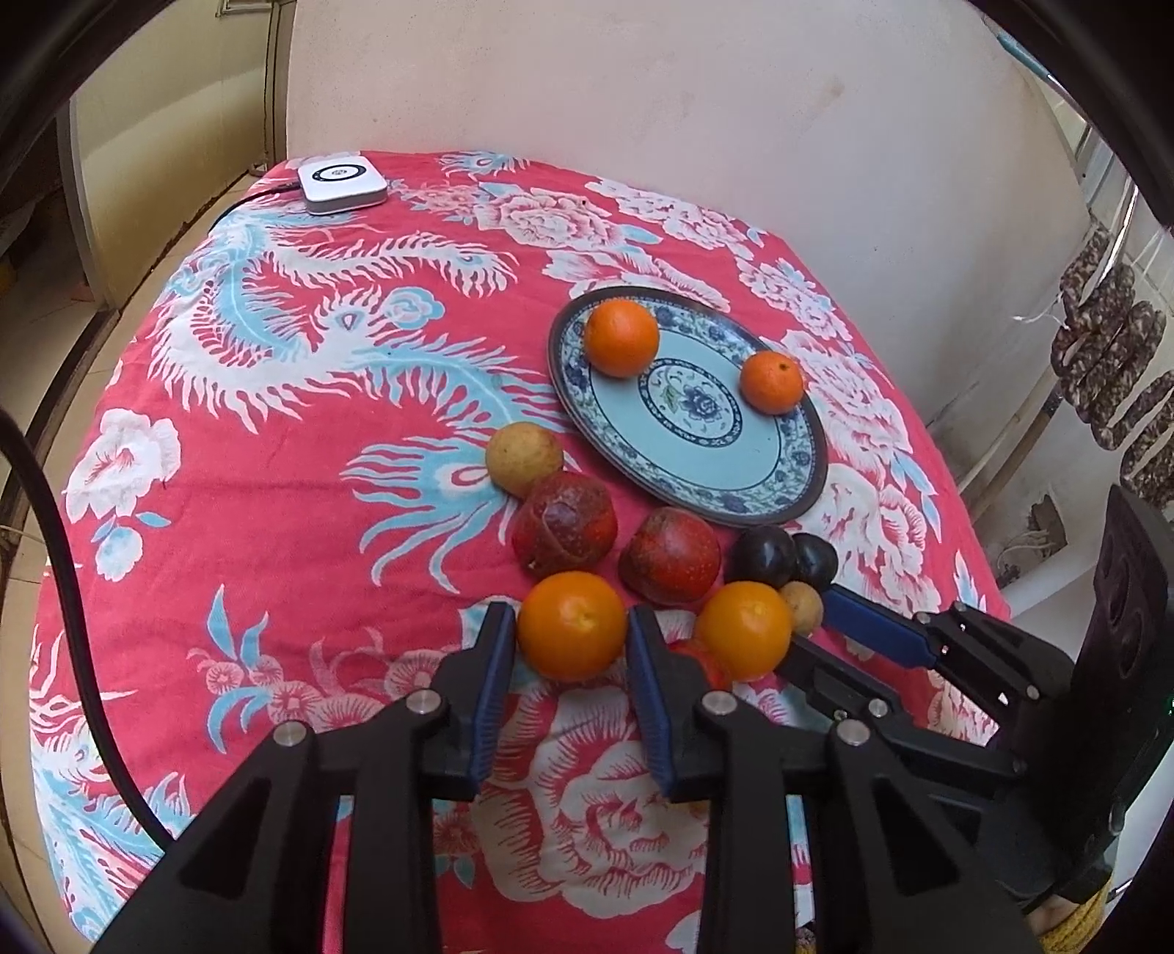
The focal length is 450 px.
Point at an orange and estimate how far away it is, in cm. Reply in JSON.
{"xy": [572, 621], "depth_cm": 11.3}
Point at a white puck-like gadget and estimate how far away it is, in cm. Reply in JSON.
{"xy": [340, 183], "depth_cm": 22.9}
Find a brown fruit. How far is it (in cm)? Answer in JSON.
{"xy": [670, 561], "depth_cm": 13.4}
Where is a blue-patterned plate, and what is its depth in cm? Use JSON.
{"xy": [679, 428], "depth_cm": 19.5}
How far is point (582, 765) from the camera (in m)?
0.12
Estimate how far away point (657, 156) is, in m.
0.35
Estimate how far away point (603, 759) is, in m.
0.12
